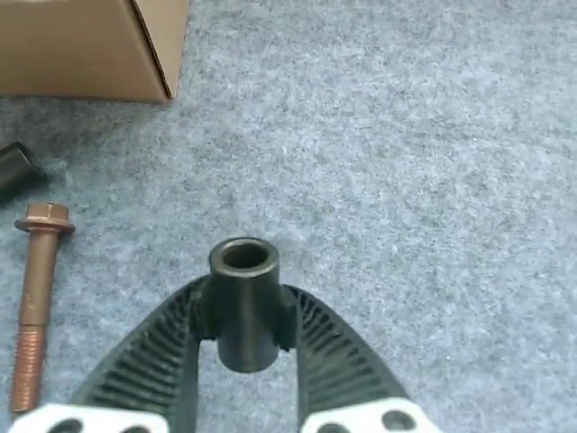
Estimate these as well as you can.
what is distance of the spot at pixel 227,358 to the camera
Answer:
Approx. 11.5 cm
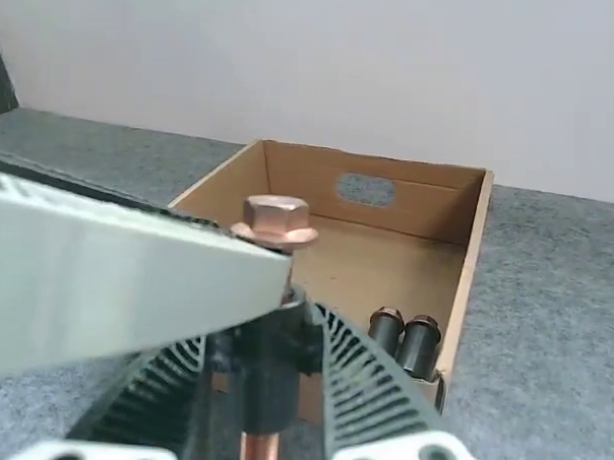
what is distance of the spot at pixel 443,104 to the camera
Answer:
Approx. 41.3 cm
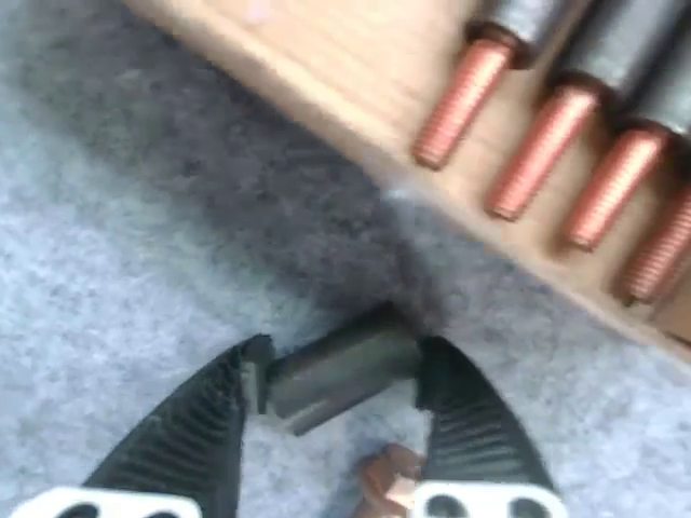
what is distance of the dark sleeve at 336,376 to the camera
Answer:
Approx. 11.3 cm
